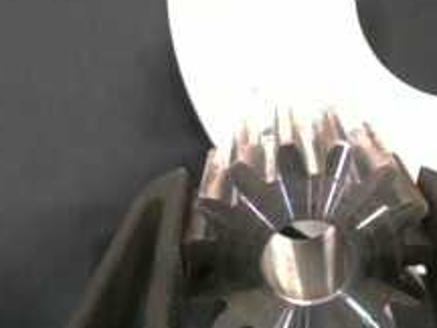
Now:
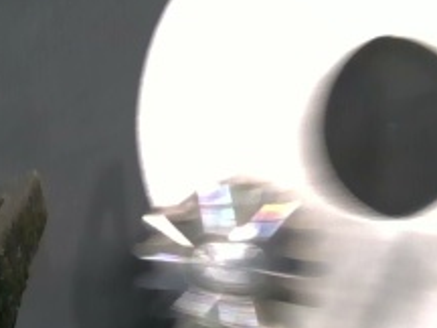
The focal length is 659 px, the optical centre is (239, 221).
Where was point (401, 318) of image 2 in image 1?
out of view
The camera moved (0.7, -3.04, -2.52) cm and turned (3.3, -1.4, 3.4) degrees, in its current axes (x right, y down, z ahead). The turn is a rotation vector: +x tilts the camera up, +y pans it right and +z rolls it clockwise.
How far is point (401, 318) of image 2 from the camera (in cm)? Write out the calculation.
Match in image 1: out of view, so can't triangulate
Depth: about 18.3 cm
